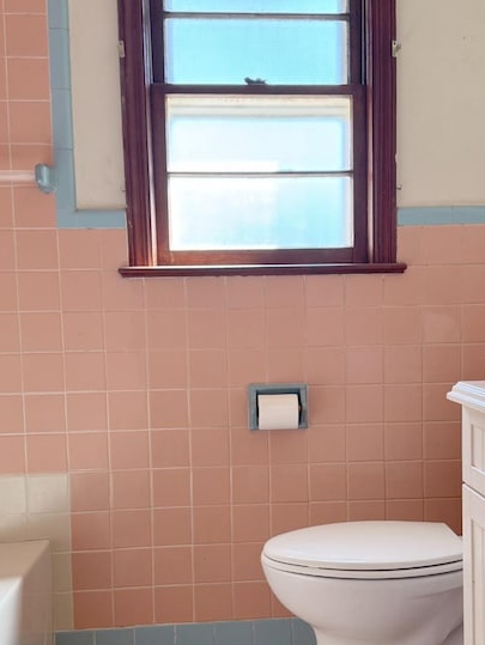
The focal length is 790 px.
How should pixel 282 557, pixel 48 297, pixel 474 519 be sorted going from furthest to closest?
pixel 48 297
pixel 282 557
pixel 474 519

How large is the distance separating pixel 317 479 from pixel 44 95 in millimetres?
1315

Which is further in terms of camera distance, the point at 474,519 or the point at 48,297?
the point at 48,297

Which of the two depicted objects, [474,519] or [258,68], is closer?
[474,519]

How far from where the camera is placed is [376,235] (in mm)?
2307

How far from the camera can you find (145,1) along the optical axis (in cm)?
232

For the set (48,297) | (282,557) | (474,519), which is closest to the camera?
(474,519)

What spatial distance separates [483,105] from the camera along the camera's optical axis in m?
2.28

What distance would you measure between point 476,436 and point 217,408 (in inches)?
40.1

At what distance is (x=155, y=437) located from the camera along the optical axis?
2271mm

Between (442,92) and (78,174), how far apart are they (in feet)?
3.45

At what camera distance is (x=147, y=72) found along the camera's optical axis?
91.4 inches

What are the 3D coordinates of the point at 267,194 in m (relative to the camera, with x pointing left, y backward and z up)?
(-0.08, -2.36, 0.37)

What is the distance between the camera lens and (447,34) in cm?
227

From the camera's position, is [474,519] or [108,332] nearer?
[474,519]

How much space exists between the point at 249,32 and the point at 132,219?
640mm

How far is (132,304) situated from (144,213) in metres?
0.26

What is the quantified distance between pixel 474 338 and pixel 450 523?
56 centimetres

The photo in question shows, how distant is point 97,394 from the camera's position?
7.43 ft

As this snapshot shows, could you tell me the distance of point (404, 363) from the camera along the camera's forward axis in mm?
2289

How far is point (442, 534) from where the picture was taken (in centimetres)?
184

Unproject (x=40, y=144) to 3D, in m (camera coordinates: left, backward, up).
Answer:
(0.55, -2.26, 0.49)

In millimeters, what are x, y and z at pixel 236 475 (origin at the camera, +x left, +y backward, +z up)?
(17, -2274, -444)
